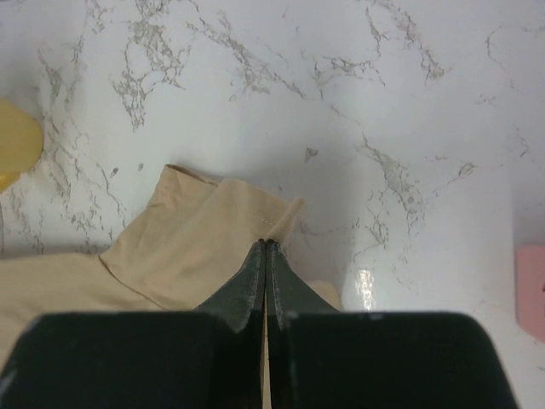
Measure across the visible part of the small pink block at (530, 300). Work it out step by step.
Physical size ≈ 5.6 cm
Edges: (530, 245), (530, 333)
Size in the image = 333 - 245 = 88 px
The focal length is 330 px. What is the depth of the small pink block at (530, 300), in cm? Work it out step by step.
Distance = focal length · physical size / size in the image = 330 · 5.6 / 88 = 21.0 cm
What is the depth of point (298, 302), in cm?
8.5
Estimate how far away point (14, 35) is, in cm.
31.0
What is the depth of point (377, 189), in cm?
24.5
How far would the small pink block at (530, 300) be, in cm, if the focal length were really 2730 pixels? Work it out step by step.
Distance = focal length · physical size / size in the image = 2730 · 5.6 / 88 = 173.7 cm
